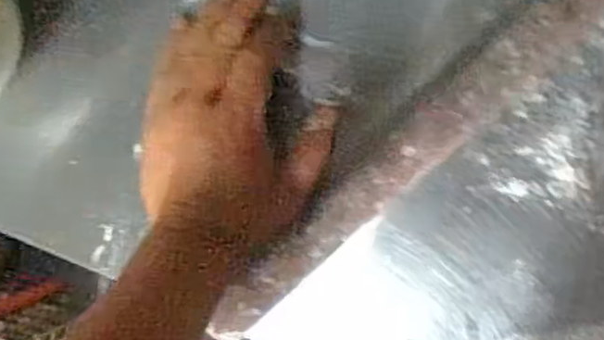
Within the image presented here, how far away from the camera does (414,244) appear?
0.444 m

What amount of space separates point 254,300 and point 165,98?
0.138 metres

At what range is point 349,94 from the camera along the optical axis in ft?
1.507

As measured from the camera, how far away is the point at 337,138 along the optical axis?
17.95 inches

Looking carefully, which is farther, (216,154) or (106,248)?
(106,248)

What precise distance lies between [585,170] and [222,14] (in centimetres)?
24.9

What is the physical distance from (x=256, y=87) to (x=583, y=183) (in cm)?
21.4

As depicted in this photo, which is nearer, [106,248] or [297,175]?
[297,175]

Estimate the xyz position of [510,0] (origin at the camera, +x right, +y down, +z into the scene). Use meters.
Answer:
(0.130, -0.105, 0.439)

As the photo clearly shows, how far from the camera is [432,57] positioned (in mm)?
452

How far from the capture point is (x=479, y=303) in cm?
45.1

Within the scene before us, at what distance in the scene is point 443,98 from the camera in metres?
0.445

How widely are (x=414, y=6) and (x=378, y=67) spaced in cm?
4.5

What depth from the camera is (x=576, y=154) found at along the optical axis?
436 mm

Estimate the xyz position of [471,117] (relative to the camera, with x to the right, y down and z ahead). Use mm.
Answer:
(106, -33, 441)

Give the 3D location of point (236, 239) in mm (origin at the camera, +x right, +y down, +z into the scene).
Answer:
(-38, 42, 440)

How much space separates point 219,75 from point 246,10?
0.048 meters

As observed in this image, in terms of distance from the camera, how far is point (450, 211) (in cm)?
44.3

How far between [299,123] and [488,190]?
0.414 feet

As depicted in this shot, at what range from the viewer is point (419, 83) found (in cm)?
45.4
